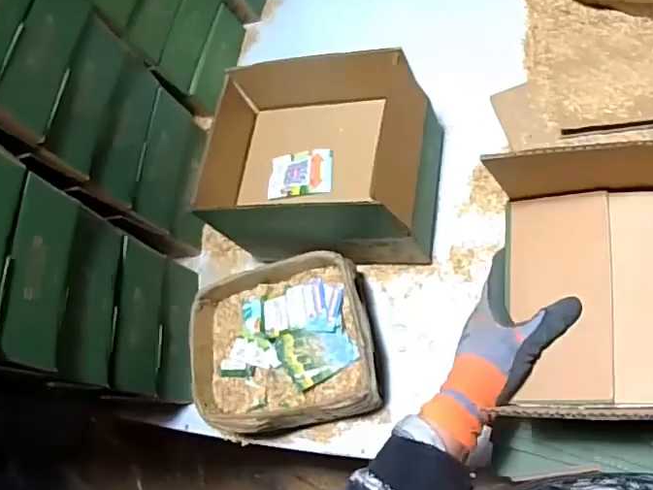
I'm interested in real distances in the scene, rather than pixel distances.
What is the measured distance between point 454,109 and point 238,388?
462 mm

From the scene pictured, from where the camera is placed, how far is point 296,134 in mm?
791

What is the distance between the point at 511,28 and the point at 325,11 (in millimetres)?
327

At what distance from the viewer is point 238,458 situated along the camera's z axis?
62.45 inches

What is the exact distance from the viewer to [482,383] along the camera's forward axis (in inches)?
17.95

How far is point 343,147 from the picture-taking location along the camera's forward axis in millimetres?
747

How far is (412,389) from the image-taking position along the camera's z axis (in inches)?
27.24

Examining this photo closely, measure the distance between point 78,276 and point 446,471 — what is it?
0.45 metres

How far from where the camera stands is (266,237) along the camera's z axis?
731 mm

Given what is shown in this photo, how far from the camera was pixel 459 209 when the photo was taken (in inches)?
29.33

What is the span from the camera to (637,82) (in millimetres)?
642

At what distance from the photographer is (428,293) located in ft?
2.40

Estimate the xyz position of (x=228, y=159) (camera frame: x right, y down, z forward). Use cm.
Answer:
(-13.6, -11.2, 79.6)

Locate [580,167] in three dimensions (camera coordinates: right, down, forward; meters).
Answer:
(0.203, -0.064, 0.447)

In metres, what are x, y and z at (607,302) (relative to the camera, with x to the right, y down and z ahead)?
(0.225, 0.048, 0.442)
